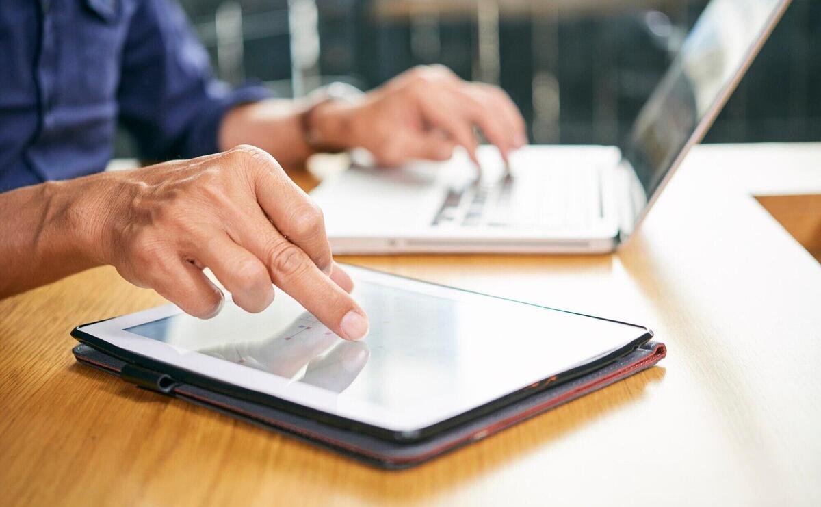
Query: How much length does the tablet have? A rough figure will do.
Result: 10 inches.
Query: How long is the tablet case in actual size? A rough figure will do.
Result: 10 inches.
